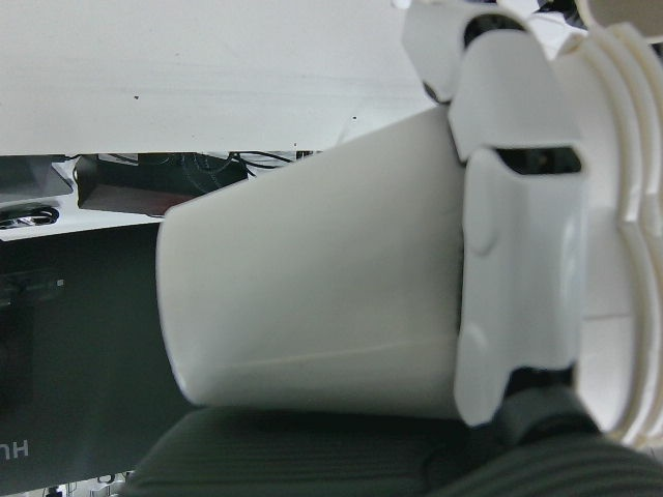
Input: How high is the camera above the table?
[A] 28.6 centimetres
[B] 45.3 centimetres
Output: [A] 28.6 centimetres
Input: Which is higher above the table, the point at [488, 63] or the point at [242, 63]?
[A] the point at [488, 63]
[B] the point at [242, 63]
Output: [A] the point at [488, 63]
